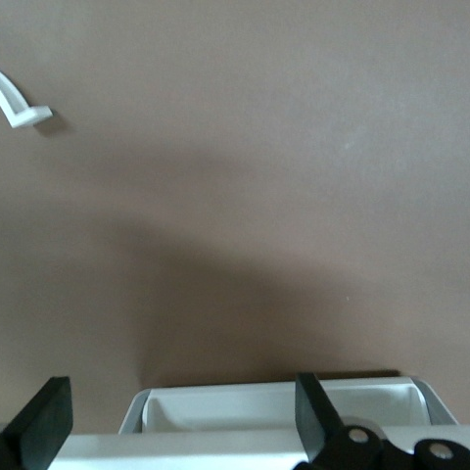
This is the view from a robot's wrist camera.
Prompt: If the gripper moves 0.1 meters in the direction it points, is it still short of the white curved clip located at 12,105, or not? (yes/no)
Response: Yes.

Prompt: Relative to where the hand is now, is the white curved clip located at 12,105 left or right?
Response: Confirmed: left.

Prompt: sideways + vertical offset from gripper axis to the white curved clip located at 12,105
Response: It's 0.147 meters left and 0.156 meters up.

